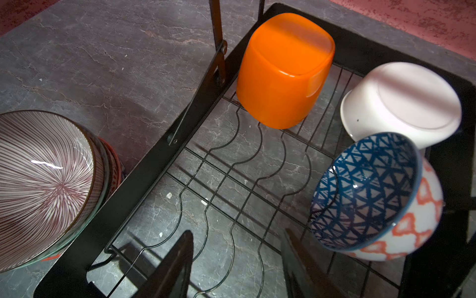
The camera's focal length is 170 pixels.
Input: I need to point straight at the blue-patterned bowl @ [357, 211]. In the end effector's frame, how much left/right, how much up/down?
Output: right by 139 mm and down by 60 mm
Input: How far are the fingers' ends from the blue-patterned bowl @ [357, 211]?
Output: approximately 171 mm
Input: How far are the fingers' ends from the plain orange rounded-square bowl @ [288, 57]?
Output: approximately 164 mm
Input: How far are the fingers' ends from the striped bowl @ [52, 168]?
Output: approximately 204 mm
